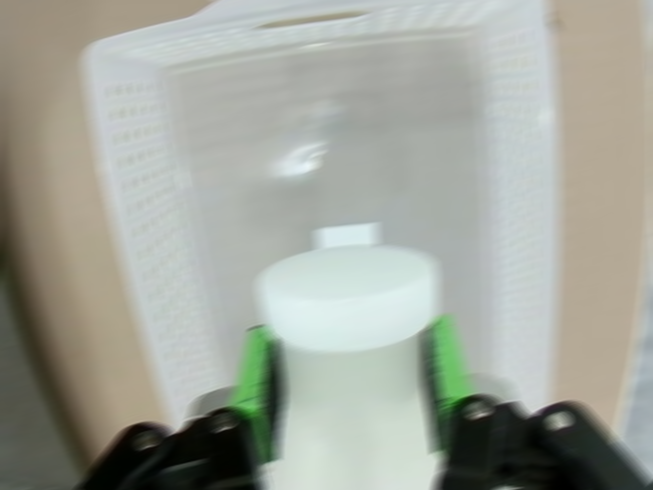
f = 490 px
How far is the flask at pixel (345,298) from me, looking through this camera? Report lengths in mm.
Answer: 126 millimeters
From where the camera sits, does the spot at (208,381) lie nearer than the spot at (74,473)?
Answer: yes
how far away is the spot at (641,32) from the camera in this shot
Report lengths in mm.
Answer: 249 millimeters
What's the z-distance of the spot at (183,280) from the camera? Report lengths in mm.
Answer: 284 millimeters
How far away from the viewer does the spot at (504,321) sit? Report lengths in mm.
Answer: 294 millimeters
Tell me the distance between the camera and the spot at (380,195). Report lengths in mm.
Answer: 288 millimeters
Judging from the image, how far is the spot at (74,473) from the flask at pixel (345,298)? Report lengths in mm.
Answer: 387 millimeters
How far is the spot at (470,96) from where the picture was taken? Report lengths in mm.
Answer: 268 millimeters
